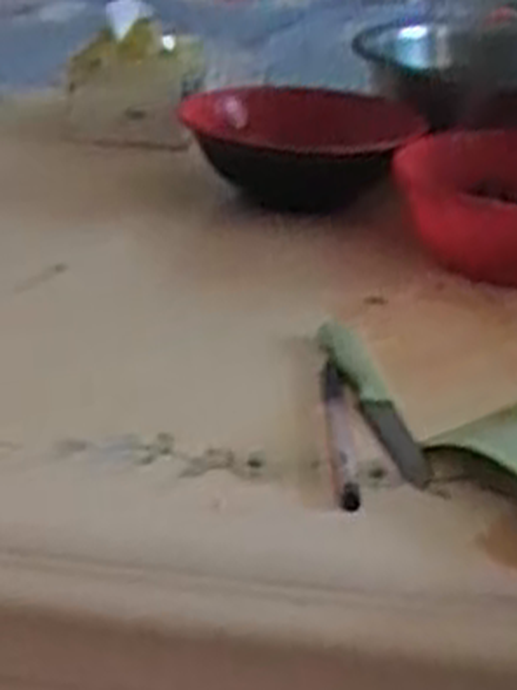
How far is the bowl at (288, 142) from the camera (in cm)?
91.4
